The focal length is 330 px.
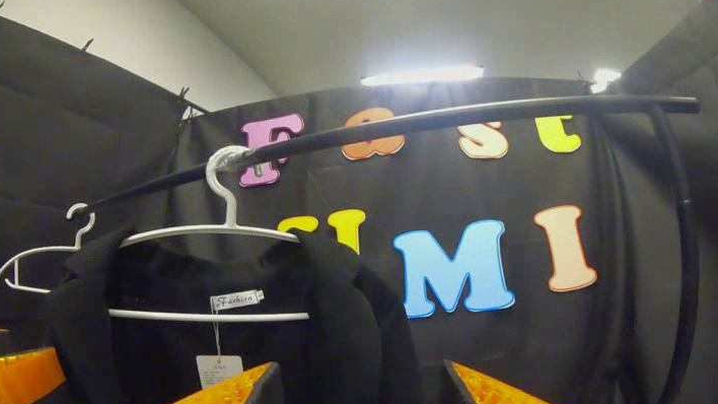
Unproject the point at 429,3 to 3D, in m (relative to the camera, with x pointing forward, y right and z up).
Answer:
(1.906, 0.493, 1.650)

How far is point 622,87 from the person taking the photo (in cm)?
81.7

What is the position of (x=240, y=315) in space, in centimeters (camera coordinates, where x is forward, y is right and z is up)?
(29.8, -12.2, -12.9)

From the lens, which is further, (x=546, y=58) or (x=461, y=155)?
(x=546, y=58)

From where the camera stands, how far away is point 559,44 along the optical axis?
6.689ft

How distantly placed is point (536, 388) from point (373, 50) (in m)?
2.73

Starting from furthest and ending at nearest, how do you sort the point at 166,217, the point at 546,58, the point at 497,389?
the point at 546,58 > the point at 166,217 > the point at 497,389

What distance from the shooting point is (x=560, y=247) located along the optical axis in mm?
841

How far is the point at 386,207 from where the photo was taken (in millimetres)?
1051

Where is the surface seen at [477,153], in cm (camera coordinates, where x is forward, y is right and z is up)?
(105.0, 40.1, 19.3)

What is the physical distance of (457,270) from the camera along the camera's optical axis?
35.73 inches

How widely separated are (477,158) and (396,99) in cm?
43.5

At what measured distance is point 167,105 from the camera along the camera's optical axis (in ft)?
4.11

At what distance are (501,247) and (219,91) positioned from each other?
229.0 centimetres

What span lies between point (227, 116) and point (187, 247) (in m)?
0.69

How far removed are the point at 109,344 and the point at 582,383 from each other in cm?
113.4

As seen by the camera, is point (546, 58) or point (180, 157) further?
point (546, 58)

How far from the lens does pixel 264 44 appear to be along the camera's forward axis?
231.0cm

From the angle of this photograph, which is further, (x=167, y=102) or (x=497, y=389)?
(x=167, y=102)

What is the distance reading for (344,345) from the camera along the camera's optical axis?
287 mm

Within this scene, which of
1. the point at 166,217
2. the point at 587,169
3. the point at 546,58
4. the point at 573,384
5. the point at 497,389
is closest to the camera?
the point at 497,389

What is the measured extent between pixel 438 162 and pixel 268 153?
33.45 inches

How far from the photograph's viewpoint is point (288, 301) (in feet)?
1.04
